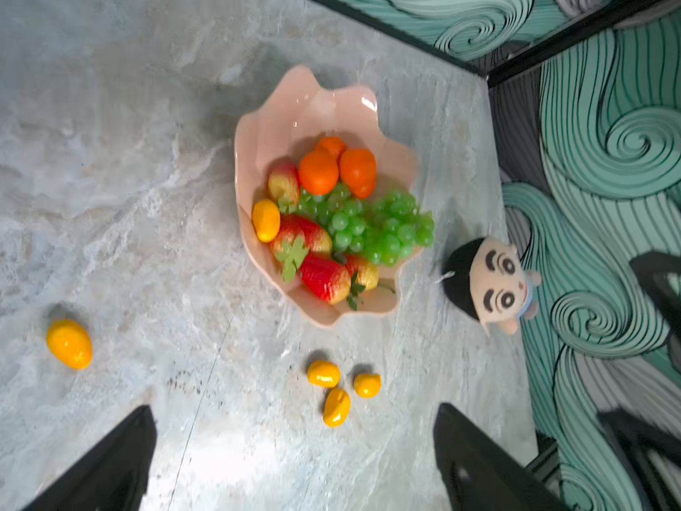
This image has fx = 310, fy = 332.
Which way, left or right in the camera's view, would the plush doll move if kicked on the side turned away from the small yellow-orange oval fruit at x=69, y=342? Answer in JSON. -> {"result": "left"}
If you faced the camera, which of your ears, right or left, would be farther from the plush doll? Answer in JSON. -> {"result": "right"}
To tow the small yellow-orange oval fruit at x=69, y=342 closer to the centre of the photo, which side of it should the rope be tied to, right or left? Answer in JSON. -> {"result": "right"}
